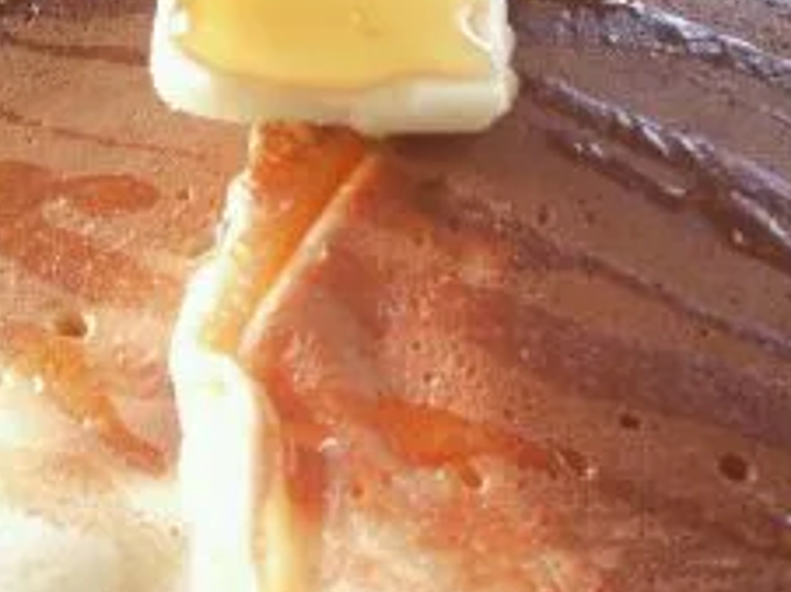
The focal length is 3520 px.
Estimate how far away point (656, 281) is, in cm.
38.0
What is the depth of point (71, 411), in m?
0.387
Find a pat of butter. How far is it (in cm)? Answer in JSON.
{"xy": [337, 5], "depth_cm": 37.8}
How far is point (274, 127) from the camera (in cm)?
38.2
